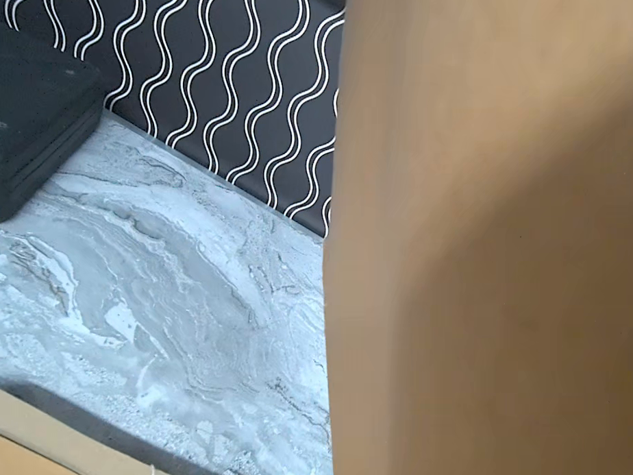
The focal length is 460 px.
closer one? the spot at (189, 245) / the spot at (129, 22)
The spot at (189, 245).
What's the z-distance of the spot at (171, 198) from the camera? In mm, please.
~526 mm.
What's the camera depth reading for the spot at (286, 203)? In mm, please.
~613 mm.
